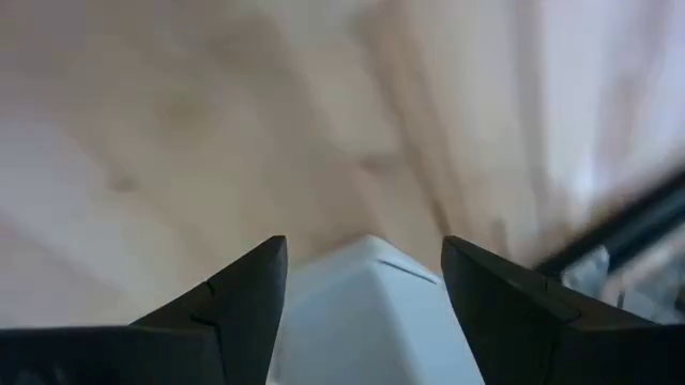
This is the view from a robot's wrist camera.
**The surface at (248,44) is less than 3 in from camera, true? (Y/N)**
N.

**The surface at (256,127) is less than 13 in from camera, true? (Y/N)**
Y.

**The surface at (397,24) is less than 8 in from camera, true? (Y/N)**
Y.

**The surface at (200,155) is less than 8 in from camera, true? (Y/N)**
Y.

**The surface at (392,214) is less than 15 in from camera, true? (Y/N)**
Y.

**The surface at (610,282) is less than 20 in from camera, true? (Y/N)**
Y.

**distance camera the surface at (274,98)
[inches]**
6 in.

